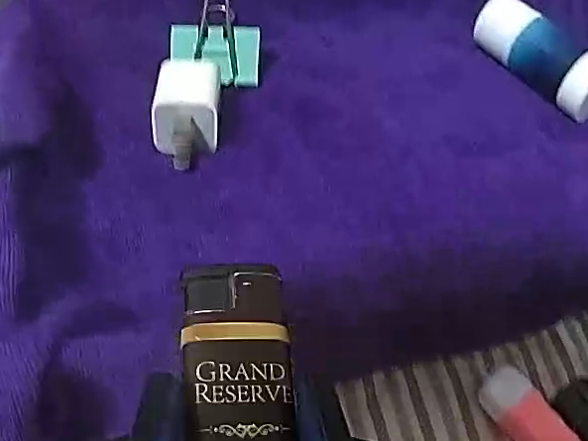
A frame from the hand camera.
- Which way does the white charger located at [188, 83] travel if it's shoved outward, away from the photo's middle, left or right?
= left
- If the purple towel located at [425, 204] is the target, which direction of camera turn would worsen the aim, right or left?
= left
